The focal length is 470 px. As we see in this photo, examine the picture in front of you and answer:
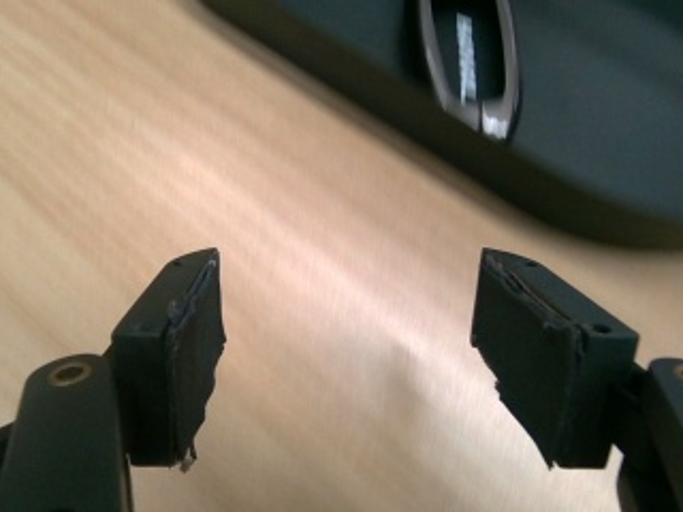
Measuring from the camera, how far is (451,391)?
149mm

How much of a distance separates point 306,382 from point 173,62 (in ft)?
0.469

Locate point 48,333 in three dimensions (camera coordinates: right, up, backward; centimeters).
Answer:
(-9.9, -2.6, -14.9)

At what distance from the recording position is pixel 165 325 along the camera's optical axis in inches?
2.63

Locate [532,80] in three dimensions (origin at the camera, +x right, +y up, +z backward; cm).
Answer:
(7.6, 7.1, -19.1)

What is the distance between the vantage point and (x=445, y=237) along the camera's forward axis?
0.548 ft

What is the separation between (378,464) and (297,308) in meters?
0.054

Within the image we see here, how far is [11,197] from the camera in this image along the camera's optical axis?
6.57 inches

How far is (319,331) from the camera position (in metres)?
0.154

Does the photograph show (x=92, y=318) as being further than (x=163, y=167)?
No

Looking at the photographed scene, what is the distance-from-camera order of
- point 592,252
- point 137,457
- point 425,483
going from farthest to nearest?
point 592,252, point 425,483, point 137,457

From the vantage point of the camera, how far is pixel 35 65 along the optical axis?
7.45 inches

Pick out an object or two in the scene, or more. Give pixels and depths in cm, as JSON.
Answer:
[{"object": "key fob", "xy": [470, 54], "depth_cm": 19.1}, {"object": "tray", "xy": [605, 201], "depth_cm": 14.3}]

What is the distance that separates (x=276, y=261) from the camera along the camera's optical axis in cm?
16.2

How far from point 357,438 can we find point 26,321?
11.8 centimetres

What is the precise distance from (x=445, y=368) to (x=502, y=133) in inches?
3.49

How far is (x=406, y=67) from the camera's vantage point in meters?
0.192

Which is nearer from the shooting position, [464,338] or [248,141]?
[464,338]
